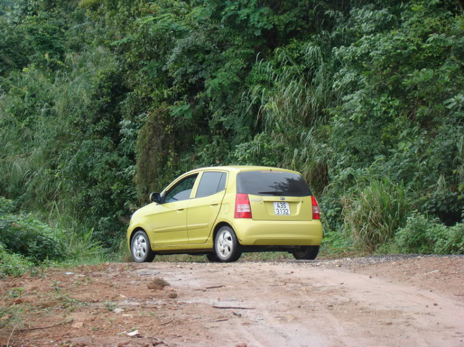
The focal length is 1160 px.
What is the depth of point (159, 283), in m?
13.023
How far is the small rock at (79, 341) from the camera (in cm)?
851.6
